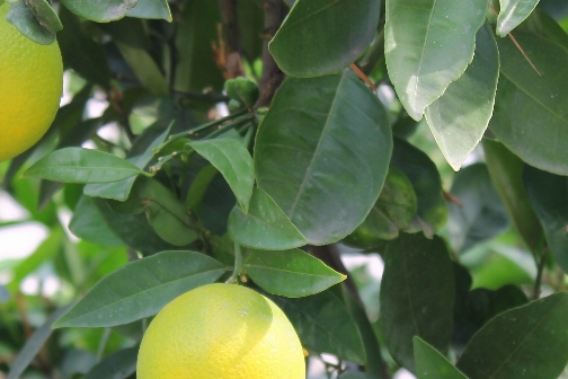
**camera to the young light green leaf at (141, 289) distance pls**
Approximately 26.9 inches

**What's the distance from my viewpoint to the point at (481, 216)?**
Approximately 41.8 inches

**distance the ripe orange fruit at (221, 369) and the glossy leaf at (324, 153)**
Approximately 5.0 inches

